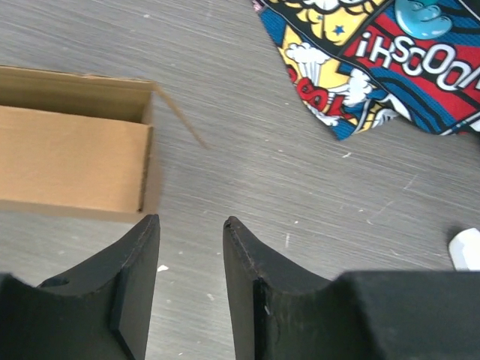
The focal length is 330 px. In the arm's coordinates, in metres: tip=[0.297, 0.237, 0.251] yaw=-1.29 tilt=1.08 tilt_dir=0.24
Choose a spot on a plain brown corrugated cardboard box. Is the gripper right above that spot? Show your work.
Plain brown corrugated cardboard box: pixel (8, 138)
Going straight down, the gripper lands at: (176, 239)
Error right in the picture ≈ -0.112 m
Error up in the picture ≈ 0.056 m
Picture right, in the arm's axes = (cos(yaw), sin(yaw)) = (cos(-1.29), sin(-1.29)) = (0.277, -0.961)
Picture up, in the arm's axes = (-sin(yaw), cos(yaw)) = (0.961, 0.277)
Move = error right * picture right + error up * picture up = -0.112 * (0.277, -0.961) + 0.056 * (0.961, 0.277) = (0.023, 0.123) m
Goal = tip + move = (0.297, 0.237) + (0.023, 0.123) = (0.320, 0.360) m
Length of the move = sqrt(0.023^2 + 0.123^2) = 0.125 m
Lined up (within 0.02 m)? 0.125 >= 0.02, so no
